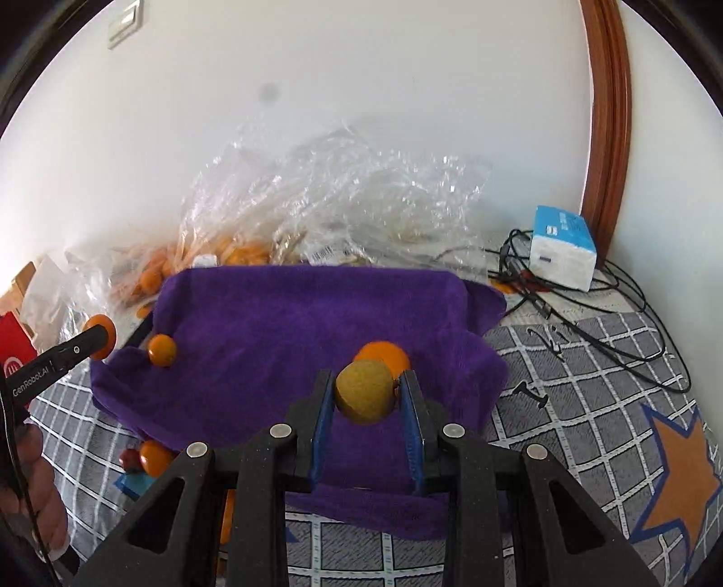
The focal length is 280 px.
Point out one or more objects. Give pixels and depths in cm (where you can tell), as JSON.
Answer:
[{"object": "towel", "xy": [280, 334], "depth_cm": 25.5}, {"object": "red bag", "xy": [14, 357]}, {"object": "small yellow-green fruit", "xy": [365, 392], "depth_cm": 9.9}, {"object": "held fruit", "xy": [390, 355]}]

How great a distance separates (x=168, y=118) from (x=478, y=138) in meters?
0.479

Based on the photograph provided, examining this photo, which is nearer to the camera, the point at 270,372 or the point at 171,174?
the point at 270,372

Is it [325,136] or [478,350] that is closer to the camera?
[478,350]

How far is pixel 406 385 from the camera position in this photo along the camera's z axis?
0.329 ft

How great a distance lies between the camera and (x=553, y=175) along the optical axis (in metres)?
0.351

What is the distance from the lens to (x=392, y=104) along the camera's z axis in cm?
30.3

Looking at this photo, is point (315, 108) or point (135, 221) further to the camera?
point (135, 221)

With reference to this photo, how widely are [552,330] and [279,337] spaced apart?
0.266m

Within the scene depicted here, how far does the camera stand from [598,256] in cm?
37.3

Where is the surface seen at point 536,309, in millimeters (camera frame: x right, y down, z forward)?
(179, 2, 258)

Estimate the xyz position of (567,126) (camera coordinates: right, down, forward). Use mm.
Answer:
(329, -297, 293)

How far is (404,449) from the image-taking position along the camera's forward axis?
6.45 inches

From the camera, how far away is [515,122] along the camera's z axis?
1.003ft

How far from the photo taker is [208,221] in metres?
0.341

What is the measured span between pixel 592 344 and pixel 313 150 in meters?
0.402

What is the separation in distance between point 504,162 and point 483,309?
0.265 meters

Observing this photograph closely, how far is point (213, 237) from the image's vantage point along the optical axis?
34.4 centimetres
